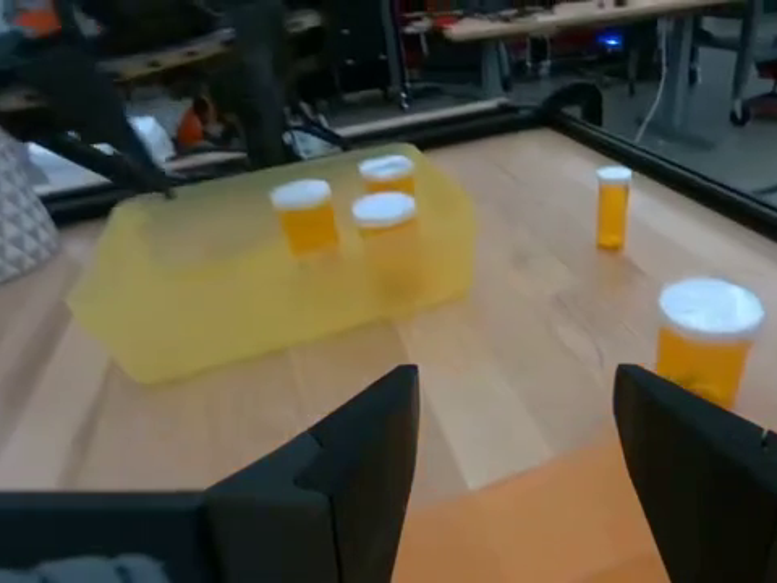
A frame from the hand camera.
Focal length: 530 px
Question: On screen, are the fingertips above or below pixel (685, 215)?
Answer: below

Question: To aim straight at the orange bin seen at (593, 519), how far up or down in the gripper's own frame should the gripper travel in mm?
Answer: 116mm down

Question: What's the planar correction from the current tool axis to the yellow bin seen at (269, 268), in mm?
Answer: 128mm to the left, then 39mm down

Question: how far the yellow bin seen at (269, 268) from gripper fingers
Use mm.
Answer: 243mm

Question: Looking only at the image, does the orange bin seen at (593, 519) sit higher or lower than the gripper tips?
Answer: lower

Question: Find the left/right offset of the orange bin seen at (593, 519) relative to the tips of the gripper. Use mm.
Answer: 45mm to the right

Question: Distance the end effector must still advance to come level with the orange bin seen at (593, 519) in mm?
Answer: 83mm

